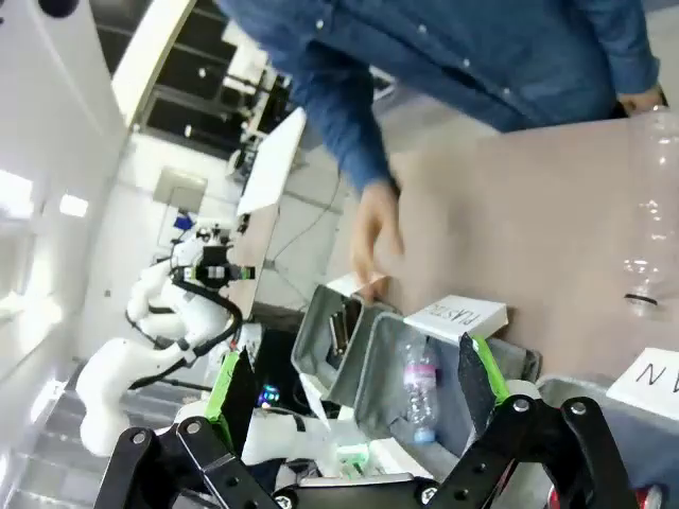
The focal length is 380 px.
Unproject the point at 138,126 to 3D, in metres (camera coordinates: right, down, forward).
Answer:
(-3.052, -2.035, 5.079)

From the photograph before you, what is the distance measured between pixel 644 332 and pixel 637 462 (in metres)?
0.15

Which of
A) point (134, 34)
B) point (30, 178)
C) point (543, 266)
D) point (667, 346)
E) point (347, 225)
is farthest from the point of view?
point (134, 34)

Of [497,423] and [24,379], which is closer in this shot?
[497,423]

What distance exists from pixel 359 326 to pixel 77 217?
4.21 m

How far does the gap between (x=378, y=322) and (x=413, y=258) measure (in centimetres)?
19.1

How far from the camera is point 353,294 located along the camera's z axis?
2.610 feet

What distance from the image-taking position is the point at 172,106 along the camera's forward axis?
17.472ft

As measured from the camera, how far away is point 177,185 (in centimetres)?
535.4

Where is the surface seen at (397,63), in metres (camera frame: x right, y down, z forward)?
(0.084, -0.290, 0.513)

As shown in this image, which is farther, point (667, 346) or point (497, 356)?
point (497, 356)

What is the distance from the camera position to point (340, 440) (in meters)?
0.92

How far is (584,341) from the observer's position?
16.16 inches

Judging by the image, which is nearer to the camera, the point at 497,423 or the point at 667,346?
the point at 497,423

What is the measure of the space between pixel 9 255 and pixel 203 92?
4266mm

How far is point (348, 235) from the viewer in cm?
109.0

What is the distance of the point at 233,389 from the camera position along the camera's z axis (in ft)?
0.41

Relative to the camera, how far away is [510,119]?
58.3 cm

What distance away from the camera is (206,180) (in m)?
5.60

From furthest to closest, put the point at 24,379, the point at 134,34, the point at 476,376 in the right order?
1. the point at 134,34
2. the point at 24,379
3. the point at 476,376

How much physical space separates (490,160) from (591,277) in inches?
12.05

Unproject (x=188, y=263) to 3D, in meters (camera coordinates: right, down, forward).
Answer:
(-0.322, 0.005, 0.781)

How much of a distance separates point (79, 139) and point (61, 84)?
89.9cm
